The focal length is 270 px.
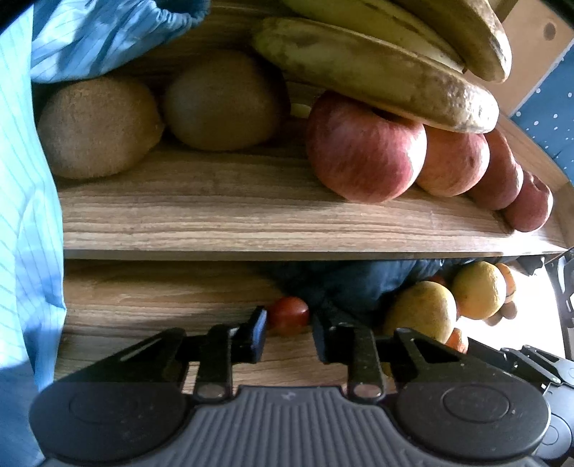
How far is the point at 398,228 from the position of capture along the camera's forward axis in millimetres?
146

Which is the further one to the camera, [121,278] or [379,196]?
[121,278]

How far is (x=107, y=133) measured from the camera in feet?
0.28

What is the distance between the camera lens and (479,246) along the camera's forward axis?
16.8cm

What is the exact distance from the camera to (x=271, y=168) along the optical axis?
0.14m

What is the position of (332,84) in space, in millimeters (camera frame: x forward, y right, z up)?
(88, 17, 63)

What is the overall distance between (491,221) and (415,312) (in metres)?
0.13

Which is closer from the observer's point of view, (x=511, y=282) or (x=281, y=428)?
(x=281, y=428)

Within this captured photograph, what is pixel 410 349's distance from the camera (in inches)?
3.11

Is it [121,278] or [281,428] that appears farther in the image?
[121,278]

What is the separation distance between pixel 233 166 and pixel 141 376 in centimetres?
10.4

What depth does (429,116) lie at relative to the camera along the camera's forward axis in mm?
85

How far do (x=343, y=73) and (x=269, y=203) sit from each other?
69mm

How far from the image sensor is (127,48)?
0.221 feet

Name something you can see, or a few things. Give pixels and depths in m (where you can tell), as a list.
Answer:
- light blue sleeve (25, 216)
- tomato (289, 316): 0.154 m

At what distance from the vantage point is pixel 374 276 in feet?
0.51

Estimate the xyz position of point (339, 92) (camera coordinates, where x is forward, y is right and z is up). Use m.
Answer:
(0.091, 0.020, 0.062)

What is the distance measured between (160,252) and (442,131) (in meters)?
0.16
